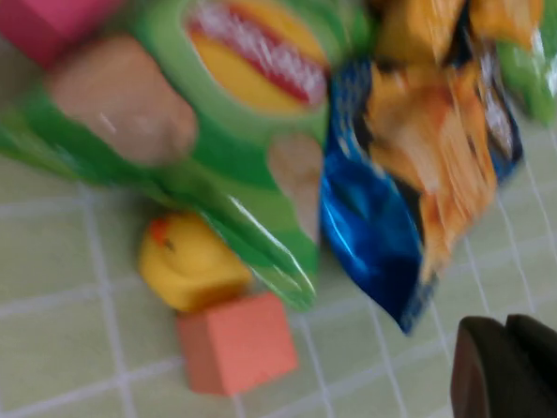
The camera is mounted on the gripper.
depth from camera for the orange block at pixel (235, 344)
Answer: 23.7 cm.
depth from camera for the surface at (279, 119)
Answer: 22.8 cm.
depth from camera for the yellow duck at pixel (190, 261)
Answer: 23.6 cm.
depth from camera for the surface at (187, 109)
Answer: 20.9 cm.
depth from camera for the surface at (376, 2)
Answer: 33.8 cm.
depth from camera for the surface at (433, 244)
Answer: 26.6 cm.
